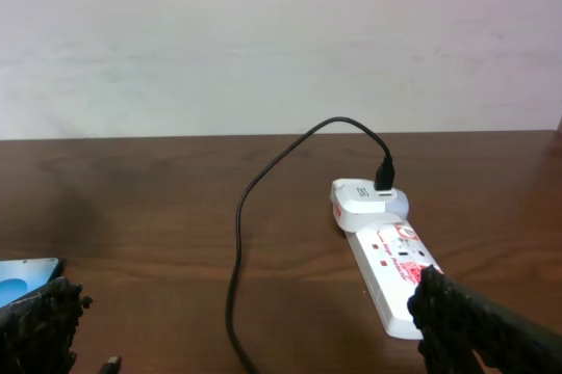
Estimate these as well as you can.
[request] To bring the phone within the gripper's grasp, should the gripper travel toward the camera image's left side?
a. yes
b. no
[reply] a
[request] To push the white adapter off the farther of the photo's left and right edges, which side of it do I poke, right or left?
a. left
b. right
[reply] b
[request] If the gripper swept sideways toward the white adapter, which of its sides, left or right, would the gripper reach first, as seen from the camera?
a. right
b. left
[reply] b
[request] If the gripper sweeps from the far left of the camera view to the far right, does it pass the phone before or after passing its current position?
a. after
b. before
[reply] b
